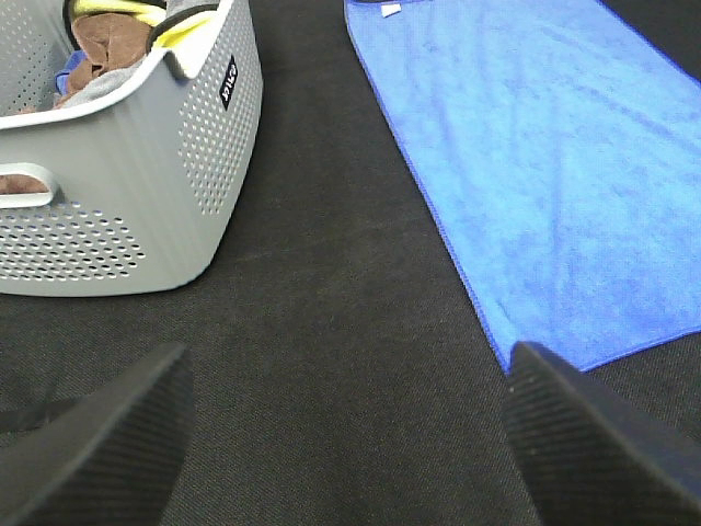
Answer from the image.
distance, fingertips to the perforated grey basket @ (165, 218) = 11.2 inches
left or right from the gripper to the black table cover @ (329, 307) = Left
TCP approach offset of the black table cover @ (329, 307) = 11.0 inches
